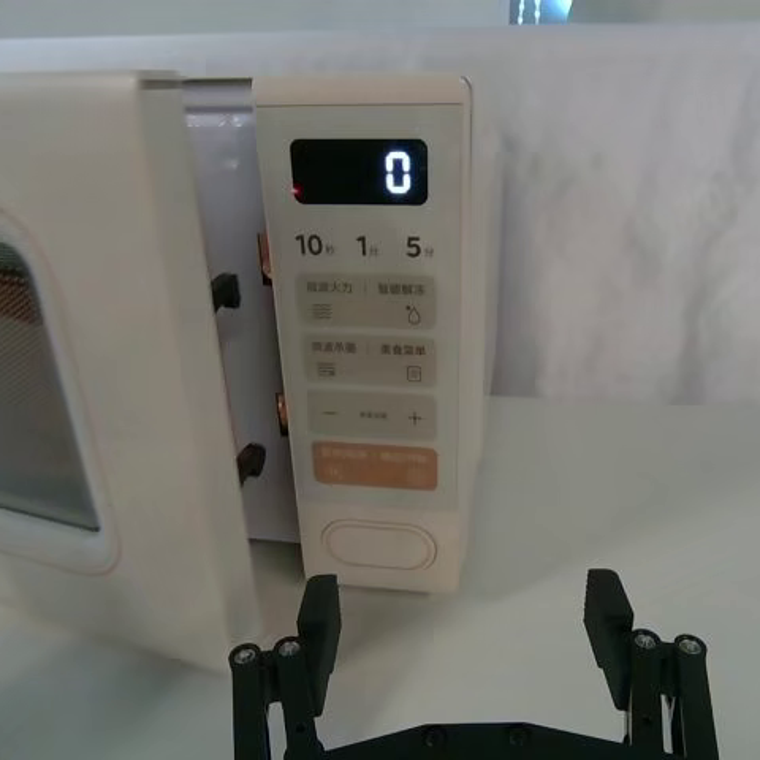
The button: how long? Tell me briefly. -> Best guess, 0.058m.
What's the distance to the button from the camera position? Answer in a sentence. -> The camera is 0.308m from the button.
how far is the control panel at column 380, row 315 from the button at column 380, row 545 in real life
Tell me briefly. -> Close to 0.119m.
